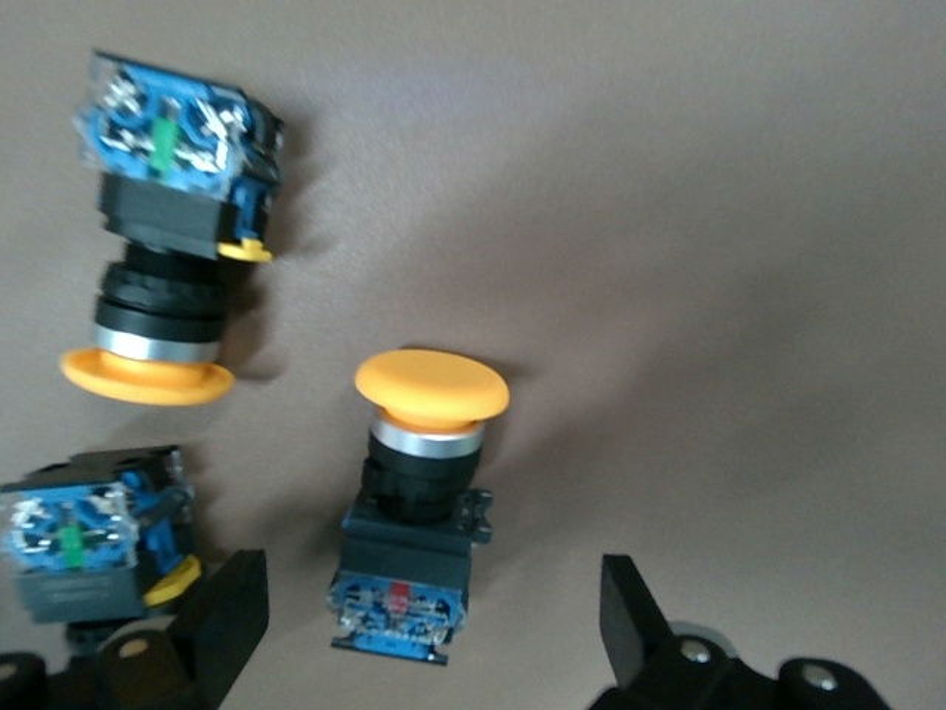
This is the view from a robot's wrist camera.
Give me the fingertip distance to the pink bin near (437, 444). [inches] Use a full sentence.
I'd need a view that shows the pink bin, and this one doesn't.
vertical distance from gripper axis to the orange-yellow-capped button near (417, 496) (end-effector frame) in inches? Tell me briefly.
Roughly 1.1 inches up.
